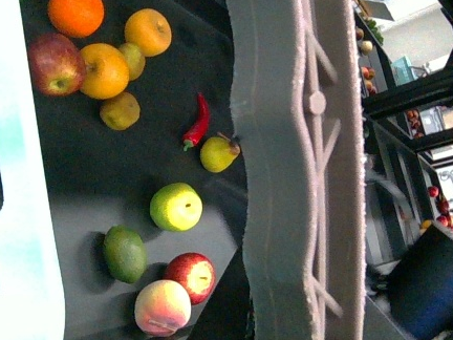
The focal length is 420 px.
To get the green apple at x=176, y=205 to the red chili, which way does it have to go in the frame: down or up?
up
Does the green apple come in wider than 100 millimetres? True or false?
False.
